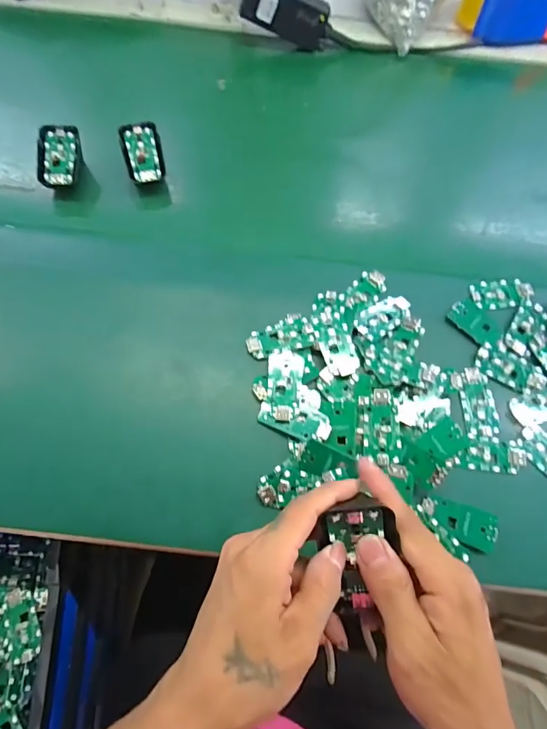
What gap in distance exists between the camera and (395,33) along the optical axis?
633 mm

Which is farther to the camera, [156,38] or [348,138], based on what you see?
[348,138]

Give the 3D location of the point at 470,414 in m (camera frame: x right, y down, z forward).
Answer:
(0.183, 0.048, 0.405)

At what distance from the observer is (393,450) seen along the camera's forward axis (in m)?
0.370

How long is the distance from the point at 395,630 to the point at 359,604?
0.032 m

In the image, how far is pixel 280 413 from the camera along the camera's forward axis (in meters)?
0.378

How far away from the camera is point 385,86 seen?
2.327 ft

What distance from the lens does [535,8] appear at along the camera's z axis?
639 mm

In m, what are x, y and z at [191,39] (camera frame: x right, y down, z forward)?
(-0.123, -0.480, 0.645)

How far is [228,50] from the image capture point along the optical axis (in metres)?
0.647

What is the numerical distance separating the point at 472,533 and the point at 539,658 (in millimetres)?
759

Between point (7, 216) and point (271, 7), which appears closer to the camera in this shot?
point (7, 216)

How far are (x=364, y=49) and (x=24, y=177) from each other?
1.713ft

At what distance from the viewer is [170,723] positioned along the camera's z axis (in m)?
0.198

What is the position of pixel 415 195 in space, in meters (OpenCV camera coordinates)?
(0.311, -0.369, 0.967)

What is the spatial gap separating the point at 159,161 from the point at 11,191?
0.172 meters

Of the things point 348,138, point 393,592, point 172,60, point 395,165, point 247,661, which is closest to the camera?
point 247,661

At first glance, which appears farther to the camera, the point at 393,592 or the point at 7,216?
the point at 7,216

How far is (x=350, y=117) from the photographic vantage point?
0.726m

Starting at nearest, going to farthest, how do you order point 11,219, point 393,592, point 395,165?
point 393,592 → point 11,219 → point 395,165

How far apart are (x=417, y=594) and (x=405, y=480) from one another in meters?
0.133

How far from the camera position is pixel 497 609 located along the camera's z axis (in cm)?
98.1

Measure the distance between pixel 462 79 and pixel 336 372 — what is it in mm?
629
